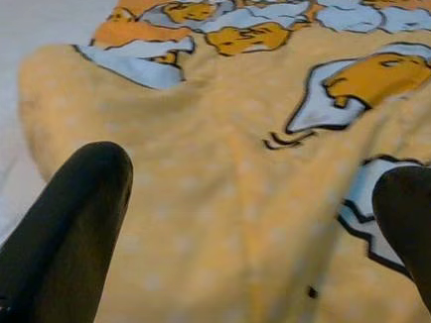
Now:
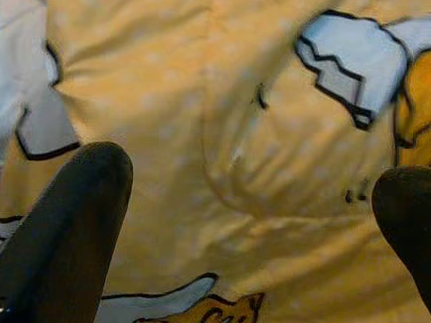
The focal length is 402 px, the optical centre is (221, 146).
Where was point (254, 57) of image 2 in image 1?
[292, 240]
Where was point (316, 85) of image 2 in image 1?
[369, 255]
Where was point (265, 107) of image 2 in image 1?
[315, 295]
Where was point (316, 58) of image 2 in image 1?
[361, 220]
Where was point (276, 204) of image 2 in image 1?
out of view
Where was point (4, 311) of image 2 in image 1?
on the gripper
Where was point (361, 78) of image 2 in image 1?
hidden
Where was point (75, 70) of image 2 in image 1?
hidden
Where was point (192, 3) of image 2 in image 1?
[207, 180]
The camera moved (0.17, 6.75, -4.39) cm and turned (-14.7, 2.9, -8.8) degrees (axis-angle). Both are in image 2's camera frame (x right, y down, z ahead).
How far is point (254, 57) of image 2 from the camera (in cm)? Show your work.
In image 1: (292, 240)
Lens distortion: small
Corrected for the turn = (292, 240) rotated by (14.7, -2.9, 8.8) degrees = (263, 143)
Parallax in y = 143 - 57 = 86 px
Pixels from centre = 143 - 146 = -3 px
Depth = (focal length * move down - pixels from centre * move ahead) / parallax = (402 * 6.75 - (-3) * (-4.39)) / 86 = (2713.5 - 13.17) / 86 = 2700.33 / 86 = 31.4 cm
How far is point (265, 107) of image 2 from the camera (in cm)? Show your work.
In image 1: (315, 295)
Lens distortion: small
Corrected for the turn = (315, 295) rotated by (14.7, -2.9, 8.8) degrees = (274, 195)
Parallax in y = 195 - 107 = 88 px
Pixels from centre = 195 - 146 = 49 px
Depth = (focal length * move down - pixels from centre * move ahead) / parallax = (402 * 6.75 - 49 * (-4.39)) / 88 = (2713.5 - (-215.11)) / 88 = 2928.61 / 88 = 33.3 cm
